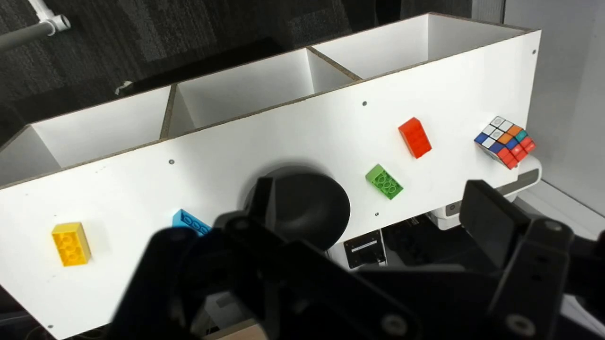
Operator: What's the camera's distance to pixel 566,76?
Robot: ~86.6 cm
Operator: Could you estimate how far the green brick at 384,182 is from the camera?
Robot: ~62.1 cm
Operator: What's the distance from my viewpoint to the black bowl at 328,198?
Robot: ~54.5 cm
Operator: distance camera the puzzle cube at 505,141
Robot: ~59.2 cm
